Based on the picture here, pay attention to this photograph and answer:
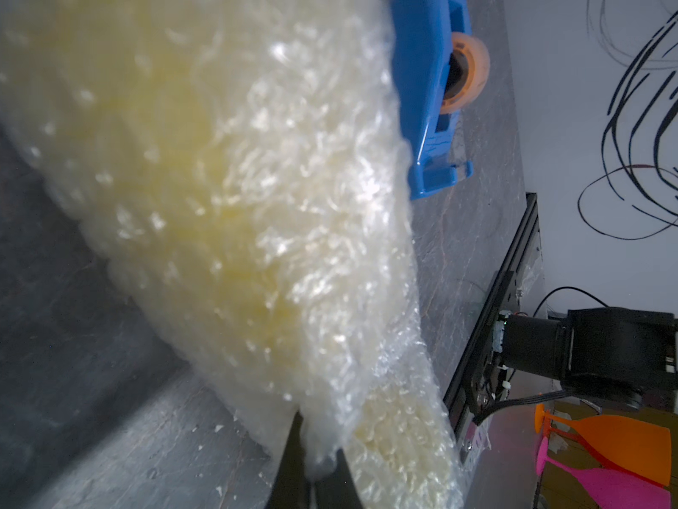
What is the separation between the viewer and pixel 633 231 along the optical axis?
1.762 feet

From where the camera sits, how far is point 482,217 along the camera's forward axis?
1.204 feet

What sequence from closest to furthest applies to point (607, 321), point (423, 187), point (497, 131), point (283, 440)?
point (283, 440) → point (423, 187) → point (607, 321) → point (497, 131)

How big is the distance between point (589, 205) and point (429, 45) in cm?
53.5

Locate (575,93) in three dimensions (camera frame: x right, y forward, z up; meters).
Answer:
(0.353, 0.470, 0.227)

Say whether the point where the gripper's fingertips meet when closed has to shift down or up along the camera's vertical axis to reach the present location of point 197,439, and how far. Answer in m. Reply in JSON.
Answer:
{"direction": "down", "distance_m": 0.023}

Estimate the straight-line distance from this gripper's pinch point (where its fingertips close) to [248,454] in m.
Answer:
0.065

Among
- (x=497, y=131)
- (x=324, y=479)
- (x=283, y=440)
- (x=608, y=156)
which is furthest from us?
(x=608, y=156)

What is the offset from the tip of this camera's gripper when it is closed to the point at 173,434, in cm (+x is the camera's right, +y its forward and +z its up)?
(-5.7, 1.3, -1.7)

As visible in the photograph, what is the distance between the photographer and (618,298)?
2.005 ft

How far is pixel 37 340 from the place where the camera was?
0.077m

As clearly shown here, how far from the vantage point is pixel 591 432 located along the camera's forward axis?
0.573m

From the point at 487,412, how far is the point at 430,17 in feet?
1.181

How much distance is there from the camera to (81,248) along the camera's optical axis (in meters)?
0.085

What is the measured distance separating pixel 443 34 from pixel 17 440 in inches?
9.73

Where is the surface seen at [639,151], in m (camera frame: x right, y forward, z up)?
(0.443, 0.473, 0.144)

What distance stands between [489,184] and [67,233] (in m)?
0.416

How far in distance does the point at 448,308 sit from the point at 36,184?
0.308 m

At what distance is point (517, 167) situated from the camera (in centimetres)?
48.2

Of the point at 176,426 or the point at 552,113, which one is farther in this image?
the point at 552,113

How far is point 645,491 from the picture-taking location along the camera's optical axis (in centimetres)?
52.0

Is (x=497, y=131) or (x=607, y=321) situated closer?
(x=607, y=321)

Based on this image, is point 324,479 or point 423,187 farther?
point 423,187

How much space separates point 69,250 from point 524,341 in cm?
41.7

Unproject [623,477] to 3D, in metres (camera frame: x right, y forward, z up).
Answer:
(0.489, 0.541, -0.361)

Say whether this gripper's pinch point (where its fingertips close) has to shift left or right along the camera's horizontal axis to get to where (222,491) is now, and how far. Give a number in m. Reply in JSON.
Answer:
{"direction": "left", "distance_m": 0.044}

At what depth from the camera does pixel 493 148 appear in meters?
0.393
